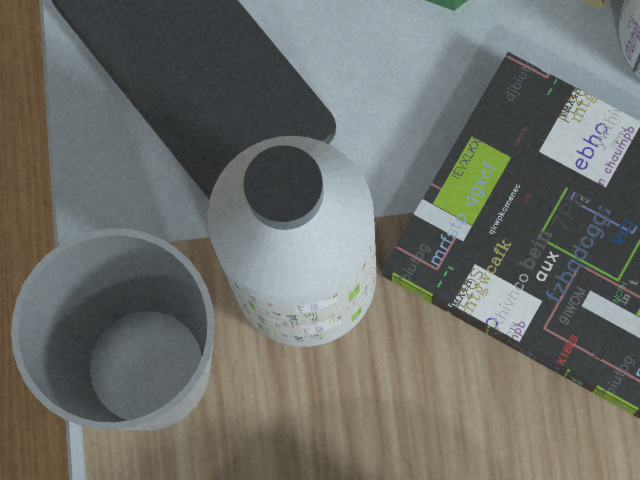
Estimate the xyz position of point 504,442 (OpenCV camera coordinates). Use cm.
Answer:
(8.5, 9.3, 83.3)

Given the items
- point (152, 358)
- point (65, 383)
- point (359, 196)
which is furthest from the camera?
point (152, 358)

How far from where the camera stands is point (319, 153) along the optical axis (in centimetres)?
72.8

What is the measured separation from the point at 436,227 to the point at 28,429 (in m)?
0.957

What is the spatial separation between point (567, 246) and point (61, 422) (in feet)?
3.179

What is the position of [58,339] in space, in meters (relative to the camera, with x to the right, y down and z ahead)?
(-0.114, 0.044, 0.796)

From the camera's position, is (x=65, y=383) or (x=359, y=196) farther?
(x=65, y=383)

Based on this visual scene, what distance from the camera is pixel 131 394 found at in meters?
0.840

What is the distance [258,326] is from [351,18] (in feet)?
0.528

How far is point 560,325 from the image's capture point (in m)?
0.826

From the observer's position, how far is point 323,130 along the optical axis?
0.861 meters

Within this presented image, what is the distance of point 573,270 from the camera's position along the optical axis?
2.726 feet

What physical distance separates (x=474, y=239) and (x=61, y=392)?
7.96 inches

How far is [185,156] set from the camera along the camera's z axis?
0.861 m

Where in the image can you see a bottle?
[295, 239]

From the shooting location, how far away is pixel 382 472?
32.76 inches

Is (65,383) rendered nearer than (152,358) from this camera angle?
Yes

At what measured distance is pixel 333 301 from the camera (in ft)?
2.492
